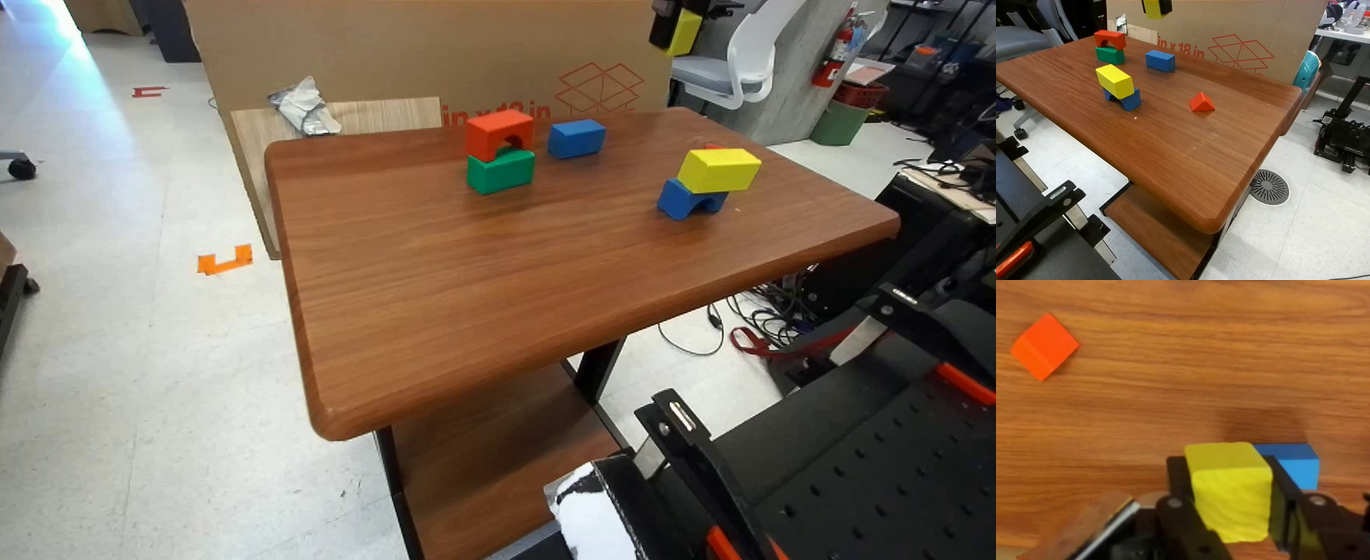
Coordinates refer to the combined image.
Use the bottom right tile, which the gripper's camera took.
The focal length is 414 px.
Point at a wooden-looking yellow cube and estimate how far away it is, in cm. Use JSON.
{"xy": [1229, 475], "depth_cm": 14.9}
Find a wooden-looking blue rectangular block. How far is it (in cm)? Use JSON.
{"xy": [1299, 462], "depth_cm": 28.8}
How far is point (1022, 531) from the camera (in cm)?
36.1
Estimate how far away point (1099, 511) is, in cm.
11.9
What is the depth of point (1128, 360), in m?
0.29
